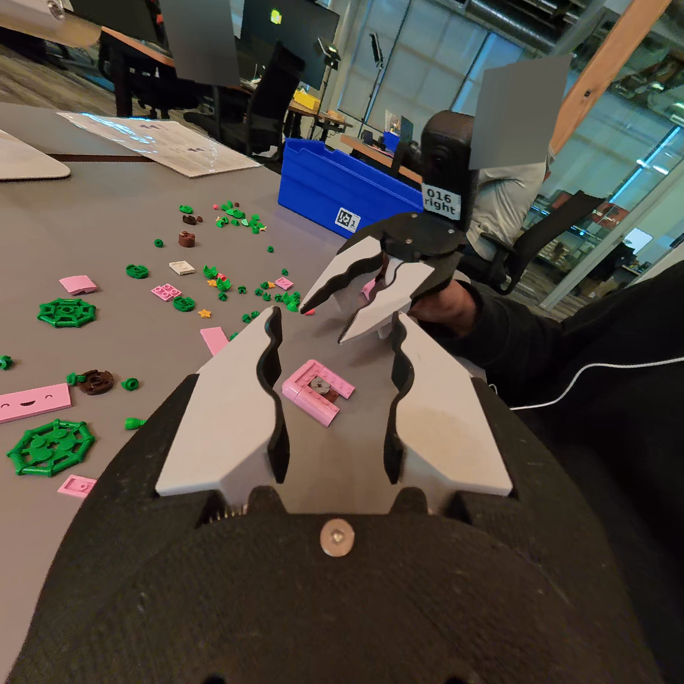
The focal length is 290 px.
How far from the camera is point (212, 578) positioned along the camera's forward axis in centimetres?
4.5

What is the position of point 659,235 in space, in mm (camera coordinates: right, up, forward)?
(4005, 1342, 3622)

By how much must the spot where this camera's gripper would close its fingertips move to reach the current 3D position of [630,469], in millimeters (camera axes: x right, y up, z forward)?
(192, -99, 39)

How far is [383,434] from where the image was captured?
0.753ft

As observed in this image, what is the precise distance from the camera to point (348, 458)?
201 millimetres

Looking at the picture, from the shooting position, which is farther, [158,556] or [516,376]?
[516,376]

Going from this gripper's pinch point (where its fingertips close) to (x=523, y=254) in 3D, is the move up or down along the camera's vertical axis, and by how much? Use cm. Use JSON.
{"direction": "up", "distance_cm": 50.6}

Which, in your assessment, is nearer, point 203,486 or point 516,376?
point 203,486

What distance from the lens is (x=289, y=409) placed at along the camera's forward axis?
0.699ft

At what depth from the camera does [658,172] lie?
4422mm

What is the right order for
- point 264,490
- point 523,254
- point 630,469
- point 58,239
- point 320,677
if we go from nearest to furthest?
point 320,677 < point 264,490 < point 630,469 < point 58,239 < point 523,254

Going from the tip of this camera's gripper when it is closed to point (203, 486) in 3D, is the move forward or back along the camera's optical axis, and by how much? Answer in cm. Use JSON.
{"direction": "back", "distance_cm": 9.1}

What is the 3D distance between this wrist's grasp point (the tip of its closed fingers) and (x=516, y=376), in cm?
31.1

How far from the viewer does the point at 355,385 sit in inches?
10.19

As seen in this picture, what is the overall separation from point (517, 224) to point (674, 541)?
6.218 feet

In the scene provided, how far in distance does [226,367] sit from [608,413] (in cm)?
29.1

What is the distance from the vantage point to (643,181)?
4.587 m

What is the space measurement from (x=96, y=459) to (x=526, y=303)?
4.066 metres

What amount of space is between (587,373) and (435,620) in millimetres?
322

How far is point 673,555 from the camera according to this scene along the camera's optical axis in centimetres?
15.4

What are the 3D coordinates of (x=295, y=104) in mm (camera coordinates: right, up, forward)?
(-515, 2629, 3177)

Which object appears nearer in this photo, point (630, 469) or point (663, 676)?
point (663, 676)

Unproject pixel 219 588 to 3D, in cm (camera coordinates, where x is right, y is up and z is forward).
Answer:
(-1.9, -3.8, 4.4)

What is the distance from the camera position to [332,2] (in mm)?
4808

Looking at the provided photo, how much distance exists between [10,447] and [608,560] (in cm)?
22.2

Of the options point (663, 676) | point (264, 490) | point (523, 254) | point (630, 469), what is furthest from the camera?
point (523, 254)

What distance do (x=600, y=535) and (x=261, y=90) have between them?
2405mm
